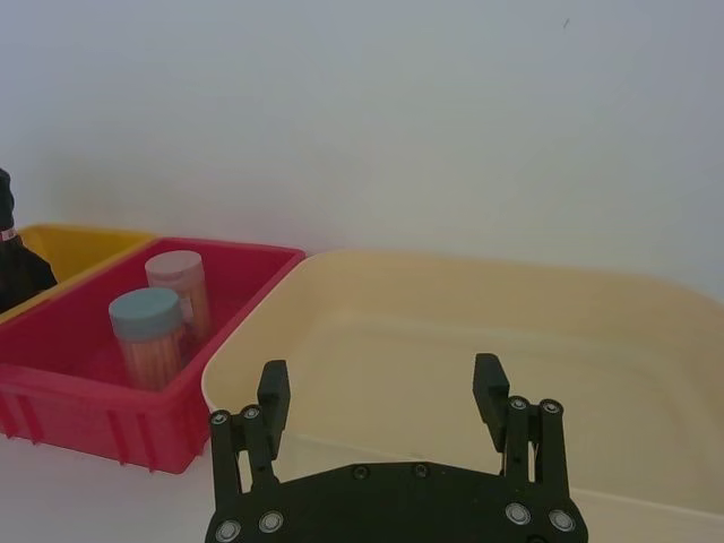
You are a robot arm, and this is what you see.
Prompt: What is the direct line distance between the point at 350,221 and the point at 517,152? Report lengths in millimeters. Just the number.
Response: 170

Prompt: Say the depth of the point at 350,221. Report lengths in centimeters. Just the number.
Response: 45.2

